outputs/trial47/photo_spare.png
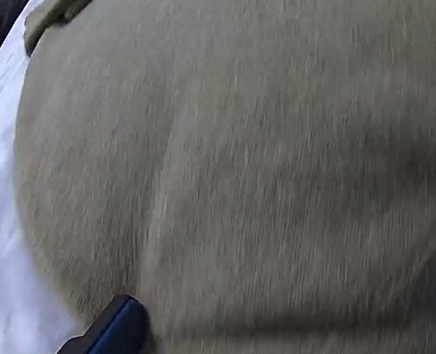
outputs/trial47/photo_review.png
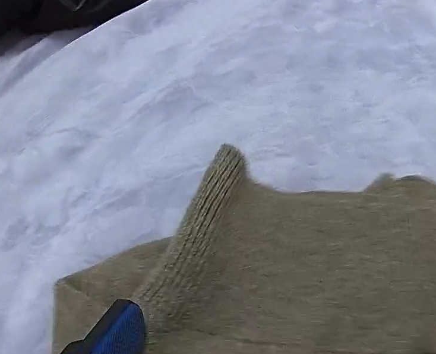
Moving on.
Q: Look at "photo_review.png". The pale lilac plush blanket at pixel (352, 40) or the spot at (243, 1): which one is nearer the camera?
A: pale lilac plush blanket at pixel (352, 40)
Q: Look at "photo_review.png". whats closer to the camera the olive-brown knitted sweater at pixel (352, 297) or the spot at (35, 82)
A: olive-brown knitted sweater at pixel (352, 297)
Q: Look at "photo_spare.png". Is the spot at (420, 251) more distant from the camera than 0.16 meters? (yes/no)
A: No
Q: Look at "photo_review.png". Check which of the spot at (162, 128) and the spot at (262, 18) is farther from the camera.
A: spot at (262, 18)
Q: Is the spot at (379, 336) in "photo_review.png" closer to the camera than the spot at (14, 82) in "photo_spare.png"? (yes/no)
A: Yes
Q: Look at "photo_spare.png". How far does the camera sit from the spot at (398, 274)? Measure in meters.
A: 0.073
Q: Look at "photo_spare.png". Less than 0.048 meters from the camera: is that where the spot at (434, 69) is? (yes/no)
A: No
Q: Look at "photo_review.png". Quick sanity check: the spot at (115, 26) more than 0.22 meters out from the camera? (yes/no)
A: Yes
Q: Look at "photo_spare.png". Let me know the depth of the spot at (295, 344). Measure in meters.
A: 0.080
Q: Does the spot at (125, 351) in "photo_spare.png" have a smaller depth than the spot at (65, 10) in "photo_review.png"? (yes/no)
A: Yes
